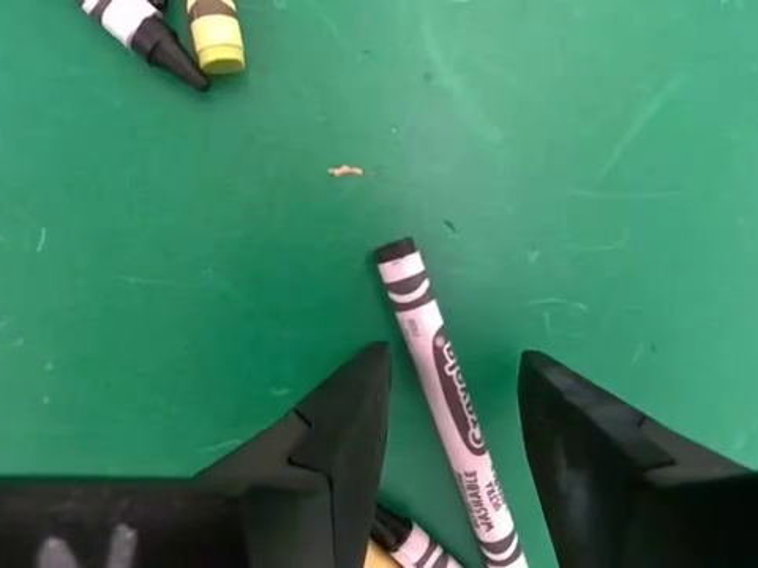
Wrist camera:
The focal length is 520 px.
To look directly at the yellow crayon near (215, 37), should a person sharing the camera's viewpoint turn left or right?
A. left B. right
A. left
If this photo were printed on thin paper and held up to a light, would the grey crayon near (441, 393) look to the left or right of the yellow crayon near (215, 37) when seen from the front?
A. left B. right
B. right
